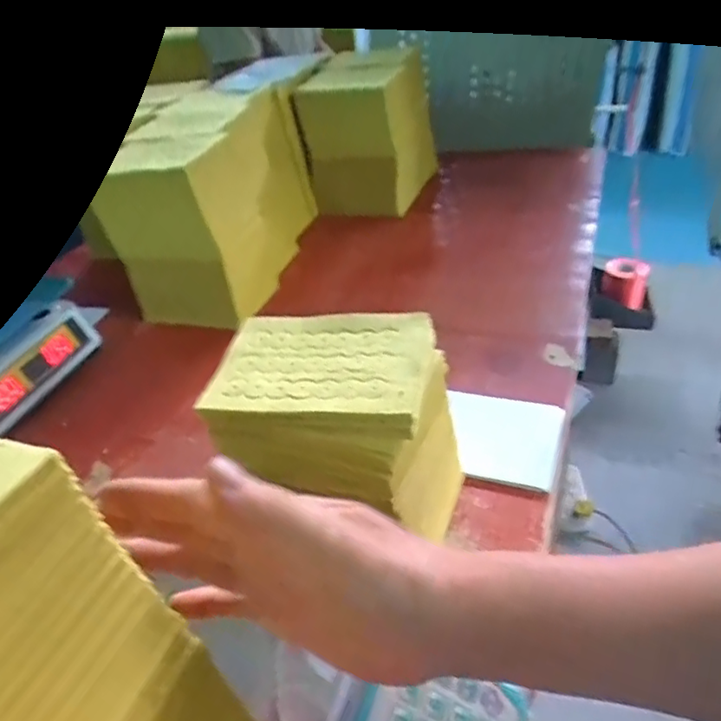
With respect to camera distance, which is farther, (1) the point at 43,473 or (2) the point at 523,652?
(2) the point at 523,652

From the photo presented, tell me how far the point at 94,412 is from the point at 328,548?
0.566 meters

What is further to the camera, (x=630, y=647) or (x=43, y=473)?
(x=630, y=647)

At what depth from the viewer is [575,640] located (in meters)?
0.257

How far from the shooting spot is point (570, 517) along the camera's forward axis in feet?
4.796

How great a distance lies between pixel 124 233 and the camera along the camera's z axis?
2.452 feet

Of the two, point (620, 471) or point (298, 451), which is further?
point (620, 471)

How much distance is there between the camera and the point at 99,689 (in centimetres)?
19.3

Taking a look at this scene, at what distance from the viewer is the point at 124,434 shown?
0.663 metres

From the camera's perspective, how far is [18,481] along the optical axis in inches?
6.62

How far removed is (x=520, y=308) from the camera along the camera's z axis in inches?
30.36

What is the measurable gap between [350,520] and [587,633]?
12.0 centimetres

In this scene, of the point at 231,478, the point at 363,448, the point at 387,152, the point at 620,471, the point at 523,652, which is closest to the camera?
the point at 231,478

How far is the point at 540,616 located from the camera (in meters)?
0.249

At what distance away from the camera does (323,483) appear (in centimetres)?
43.5

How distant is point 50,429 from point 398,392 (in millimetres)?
467

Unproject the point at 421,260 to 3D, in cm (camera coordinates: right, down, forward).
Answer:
(9.0, -14.7, 87.0)

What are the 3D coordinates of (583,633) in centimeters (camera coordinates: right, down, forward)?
(9.7, 11.9, 25.8)

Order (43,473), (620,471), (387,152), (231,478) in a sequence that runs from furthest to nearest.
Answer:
(620,471) → (387,152) → (231,478) → (43,473)

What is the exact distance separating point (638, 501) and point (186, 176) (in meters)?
1.522

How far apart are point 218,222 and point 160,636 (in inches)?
22.90

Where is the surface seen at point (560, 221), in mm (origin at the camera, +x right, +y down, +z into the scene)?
(295, -205, 872)
